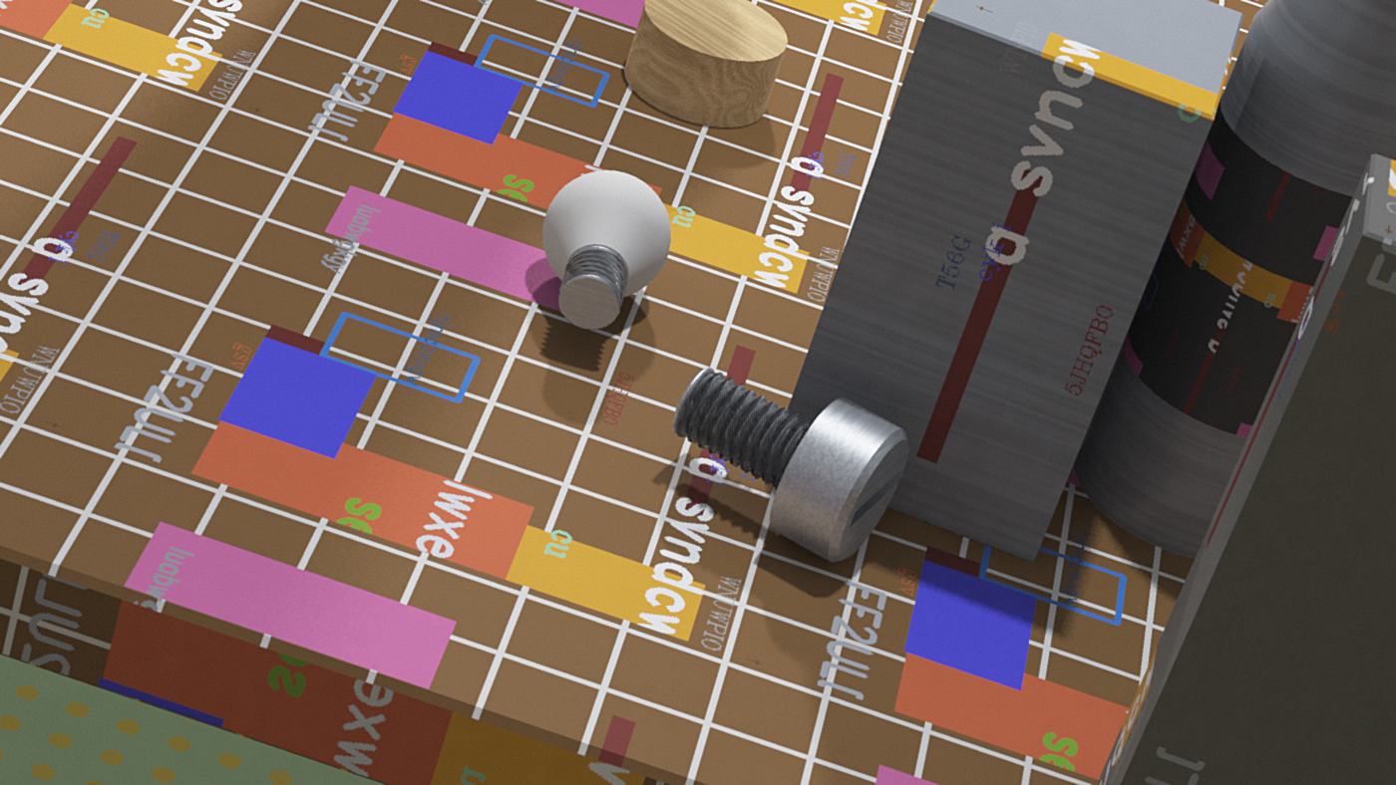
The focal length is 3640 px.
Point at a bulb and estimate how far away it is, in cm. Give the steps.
Location: (604, 244)
Opposite edges: (552, 200), (643, 287)
Apparent size = sqrt((643 - 552)**2 + (287 - 200)**2) = 126 px
Actual size ~ 3.4 cm
Distance from the camera = focal length * actual size / apparent size = 3640 * 3.4 / 126 = 98.2 cm
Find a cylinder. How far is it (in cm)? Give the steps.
Location: (706, 60)
Opposite edges: (634, 35), (775, 78)
Apparent size = sqrt((775 - 634)**2 + (78 - 35)**2) = 147 px
Actual size ~ 4.4 cm
Distance from the camera = focal length * actual size / apparent size = 3640 * 4.4 / 147 = 109.0 cm
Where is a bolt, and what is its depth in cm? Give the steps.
Location: (801, 460)
Opposite edges: (682, 396), (886, 506)
Apparent size = sqrt((886 - 682)**2 + (506 - 396)**2) = 232 px
Actual size ~ 5.9 cm
Distance from the camera = focal length * actual size / apparent size = 3640 * 5.9 / 232 = 92.6 cm
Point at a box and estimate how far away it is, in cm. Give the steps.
Location: (1013, 242)
Opposite edges: (865, 187), (1144, 290)
Apparent size = sqrt((1144 - 865)**2 + (290 - 187)**2) = 297 px
Actual size ~ 7.3 cm
Distance from the camera = focal length * actual size / apparent size = 3640 * 7.3 / 297 = 89.5 cm
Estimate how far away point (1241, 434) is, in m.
0.947
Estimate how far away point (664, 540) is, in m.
0.906
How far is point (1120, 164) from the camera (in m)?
0.884
